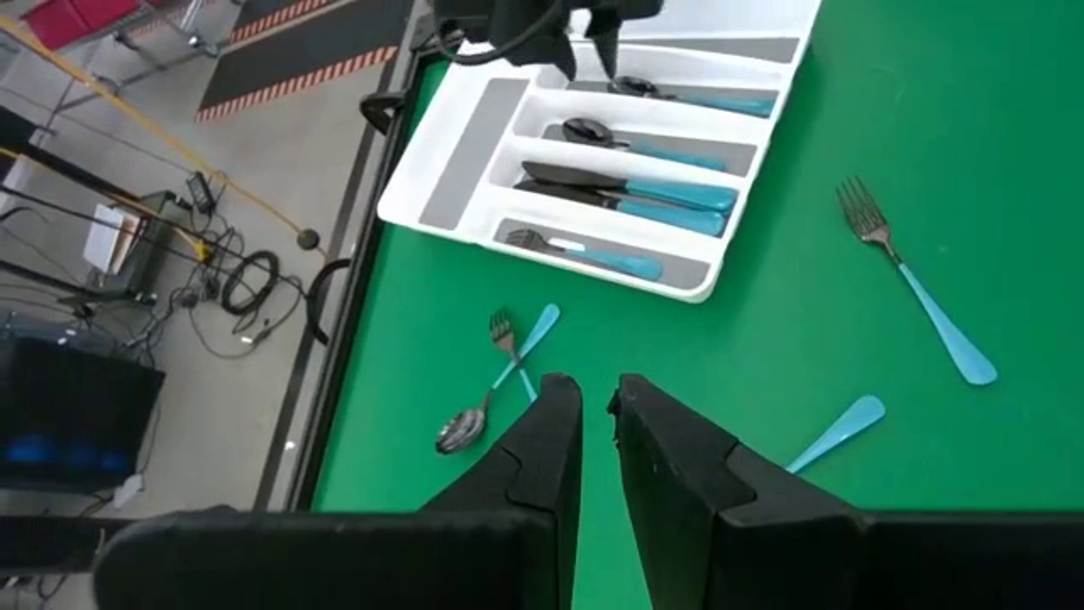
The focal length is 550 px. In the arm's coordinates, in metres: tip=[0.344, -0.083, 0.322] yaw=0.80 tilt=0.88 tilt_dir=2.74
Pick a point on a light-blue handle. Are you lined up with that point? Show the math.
Light-blue handle: pixel (976, 370)
Where the gripper would land if lowered vertically: (749, 526)
Gap right in the picture ≈ 0.155 m
Gap up in the picture ≈ 0.088 m
Picture right, in the arm's axes = (cos(yaw), sin(yaw)) = (cos(0.80), sin(0.80)) = (0.697, 0.717)
Picture up, in the arm's axes = (-sin(yaw), cos(yaw)) = (-0.717, 0.697)
Move = gap right × picture right + gap up × picture up = 0.155 × (0.697, 0.717) + 0.088 × (-0.717, 0.697) = (0.045, 0.172) m
New position = tip + move = (0.344, -0.083) + (0.045, 0.172) = (0.389, 0.089) m
Distance to move = √(0.045² + 0.172²) = 0.178 m
Lined up (within 0.02 m)? 0.178 ≥ 0.02, so no
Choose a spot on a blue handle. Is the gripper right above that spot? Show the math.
Blue handle: pixel (708, 197)
Where the gripper would land if lowered vertically: (749, 526)
Gap right in the picture ≈ 0.009 m (measured parallel to the ground, though from here the point appears left of the landing spot)
Gap up in the picture ≈ 0.262 m
Picture right, in the arm's axes = (cos(yaw), sin(yaw)) = (cos(0.80), sin(0.80)) = (0.697, 0.717)
Picture up, in the arm's axes = (-sin(yaw), cos(yaw)) = (-0.717, 0.697)
Move = gap right × picture right + gap up × picture up = 0.009 × (0.697, 0.717) + 0.262 × (-0.717, 0.697) = (-0.182, 0.189) m
New position = tip + move = (0.344, -0.083) + (-0.182, 0.189) = (0.162, 0.106) m
Distance to move = √((-0.182)² + 0.189²) = 0.262 m
Lined up (within 0.02 m)? 0.262 ≥ 0.02, so no
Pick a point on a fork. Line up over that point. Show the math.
Fork: pixel (864, 214)
Where the gripper would land if lowered vertically: (749, 526)
Gap right in the picture ≈ 0.120 m
Gap up in the picture ≈ 0.218 m
Picture right, in the arm's axes = (cos(yaw), sin(yaw)) = (cos(0.80), sin(0.80)) = (0.697, 0.717)
Picture up, in the arm's axes = (-sin(yaw), cos(yaw)) = (-0.717, 0.697)
Move = gap right × picture right + gap up × picture up = 0.120 × (0.697, 0.717) + 0.218 × (-0.717, 0.697) = (-0.073, 0.238) m
New position = tip + move = (0.344, -0.083) + (-0.073, 0.238) = (0.271, 0.155) m
Distance to move = √((-0.073)² + 0.238²) = 0.249 m
Lined up before moving (within 0.02 m)? 0.249 ≥ 0.02, so no
